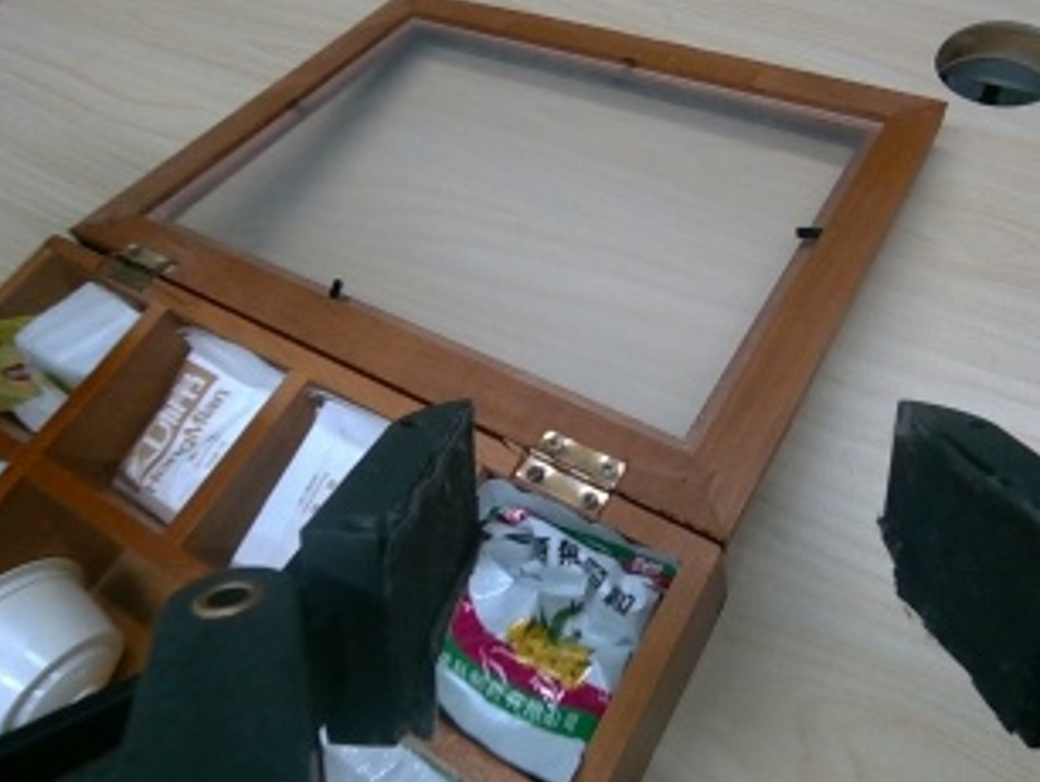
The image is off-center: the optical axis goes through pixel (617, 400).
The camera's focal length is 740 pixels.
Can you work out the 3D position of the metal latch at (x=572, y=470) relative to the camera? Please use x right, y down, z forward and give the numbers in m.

(-0.011, 0.018, 0.185)

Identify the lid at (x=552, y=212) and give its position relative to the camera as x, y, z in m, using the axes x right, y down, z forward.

(-0.026, -0.075, 0.294)

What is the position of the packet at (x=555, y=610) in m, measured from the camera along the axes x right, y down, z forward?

(-0.015, 0.050, 0.176)

